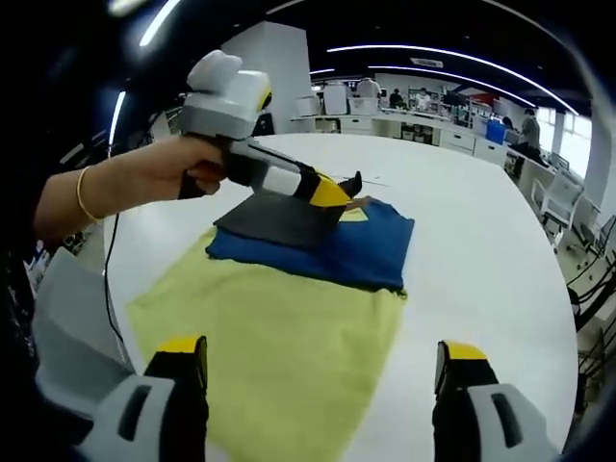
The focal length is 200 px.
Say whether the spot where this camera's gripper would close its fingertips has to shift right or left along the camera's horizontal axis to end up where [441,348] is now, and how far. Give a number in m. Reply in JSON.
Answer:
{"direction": "right", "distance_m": 0.059}

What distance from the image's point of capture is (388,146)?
73.9cm

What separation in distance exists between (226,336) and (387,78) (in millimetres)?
6775

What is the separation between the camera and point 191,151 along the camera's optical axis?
12.4 centimetres

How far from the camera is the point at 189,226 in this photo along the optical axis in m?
0.39

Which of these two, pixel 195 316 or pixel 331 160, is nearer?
pixel 195 316

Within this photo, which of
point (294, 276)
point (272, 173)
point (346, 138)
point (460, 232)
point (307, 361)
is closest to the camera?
point (272, 173)

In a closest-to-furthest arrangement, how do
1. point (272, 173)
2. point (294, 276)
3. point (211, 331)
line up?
point (272, 173), point (211, 331), point (294, 276)

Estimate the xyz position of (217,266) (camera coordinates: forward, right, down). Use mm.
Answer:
(282, -153, 31)

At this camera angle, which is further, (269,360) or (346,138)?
(346,138)

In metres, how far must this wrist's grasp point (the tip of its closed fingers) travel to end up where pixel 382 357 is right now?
0.08

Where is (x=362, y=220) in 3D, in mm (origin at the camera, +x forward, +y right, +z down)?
(329, 74, -42)

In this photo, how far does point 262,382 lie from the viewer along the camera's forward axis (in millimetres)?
154

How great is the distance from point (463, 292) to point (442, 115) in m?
6.09

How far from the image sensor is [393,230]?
0.990 feet

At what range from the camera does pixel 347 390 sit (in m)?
0.14

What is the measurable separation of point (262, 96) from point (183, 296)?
27.0cm

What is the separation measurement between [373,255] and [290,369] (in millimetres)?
174

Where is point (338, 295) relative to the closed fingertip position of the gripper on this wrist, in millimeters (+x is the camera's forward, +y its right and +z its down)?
(98, 12, 1)

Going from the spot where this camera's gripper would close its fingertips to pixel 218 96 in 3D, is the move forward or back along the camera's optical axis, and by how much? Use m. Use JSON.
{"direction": "back", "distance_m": 0.019}

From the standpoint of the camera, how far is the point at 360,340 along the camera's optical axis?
181mm

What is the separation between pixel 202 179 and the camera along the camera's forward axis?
0.499ft

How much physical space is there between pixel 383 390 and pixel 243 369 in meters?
0.14

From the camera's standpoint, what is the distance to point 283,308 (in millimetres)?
219

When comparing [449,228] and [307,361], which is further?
[449,228]

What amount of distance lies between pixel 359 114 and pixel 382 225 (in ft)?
7.51

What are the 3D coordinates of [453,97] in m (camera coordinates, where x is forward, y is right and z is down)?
(3.424, 3.687, -4.026)
